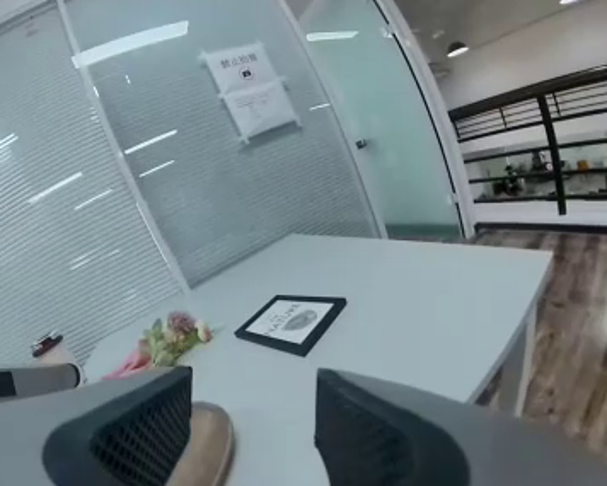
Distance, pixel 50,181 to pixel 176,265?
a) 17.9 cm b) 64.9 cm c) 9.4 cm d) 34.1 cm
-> b) 64.9 cm
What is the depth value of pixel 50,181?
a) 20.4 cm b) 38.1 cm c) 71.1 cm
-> c) 71.1 cm
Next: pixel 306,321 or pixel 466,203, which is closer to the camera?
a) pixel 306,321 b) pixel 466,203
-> a) pixel 306,321
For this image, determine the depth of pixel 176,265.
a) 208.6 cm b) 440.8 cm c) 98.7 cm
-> c) 98.7 cm
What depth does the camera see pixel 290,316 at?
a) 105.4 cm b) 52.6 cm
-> b) 52.6 cm
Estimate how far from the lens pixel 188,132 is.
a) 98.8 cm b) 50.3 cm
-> a) 98.8 cm
